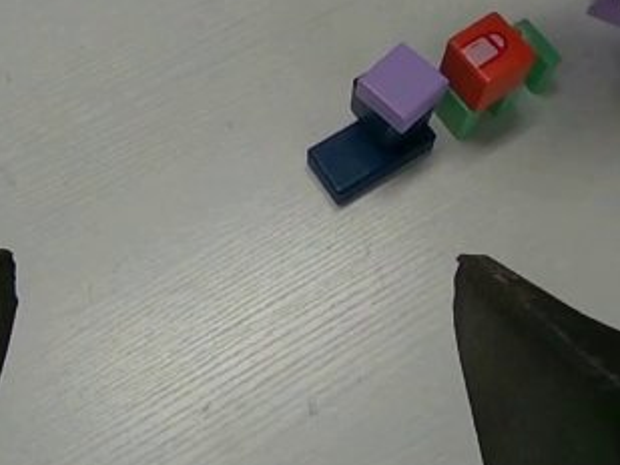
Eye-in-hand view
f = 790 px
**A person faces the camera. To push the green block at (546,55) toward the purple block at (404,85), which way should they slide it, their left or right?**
right

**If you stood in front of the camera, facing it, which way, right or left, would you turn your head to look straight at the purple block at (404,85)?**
left

